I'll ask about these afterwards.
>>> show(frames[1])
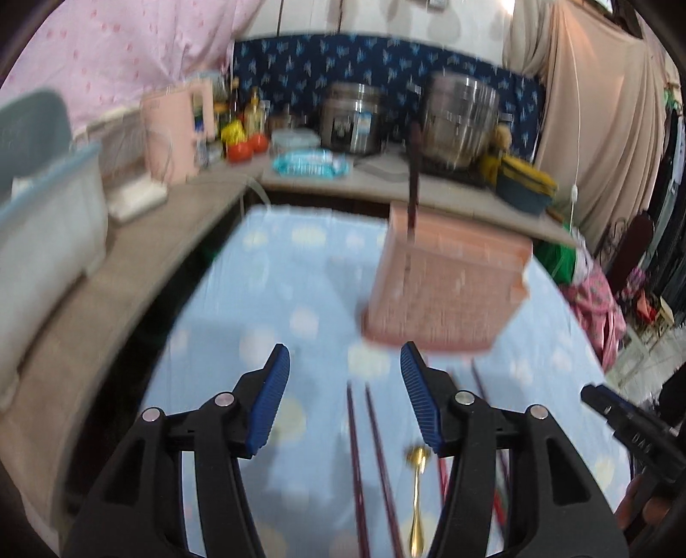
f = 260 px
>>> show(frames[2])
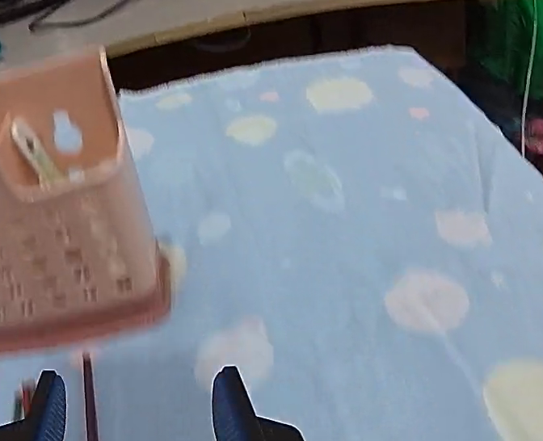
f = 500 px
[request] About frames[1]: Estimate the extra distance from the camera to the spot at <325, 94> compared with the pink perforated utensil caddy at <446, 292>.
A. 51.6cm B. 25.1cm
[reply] A
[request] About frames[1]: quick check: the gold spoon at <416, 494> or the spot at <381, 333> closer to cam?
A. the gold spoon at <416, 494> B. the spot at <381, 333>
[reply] A
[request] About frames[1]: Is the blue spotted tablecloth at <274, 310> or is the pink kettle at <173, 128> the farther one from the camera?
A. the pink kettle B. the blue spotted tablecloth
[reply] A
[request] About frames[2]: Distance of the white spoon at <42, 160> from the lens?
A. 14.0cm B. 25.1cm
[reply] B
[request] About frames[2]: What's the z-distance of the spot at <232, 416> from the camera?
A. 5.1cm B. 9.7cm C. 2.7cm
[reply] B
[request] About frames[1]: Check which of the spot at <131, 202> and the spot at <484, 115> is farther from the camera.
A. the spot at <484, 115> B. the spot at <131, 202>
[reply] A
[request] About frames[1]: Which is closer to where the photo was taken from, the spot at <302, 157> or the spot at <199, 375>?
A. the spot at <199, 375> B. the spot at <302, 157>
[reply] A
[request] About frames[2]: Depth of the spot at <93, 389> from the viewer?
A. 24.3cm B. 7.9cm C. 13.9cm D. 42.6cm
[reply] A
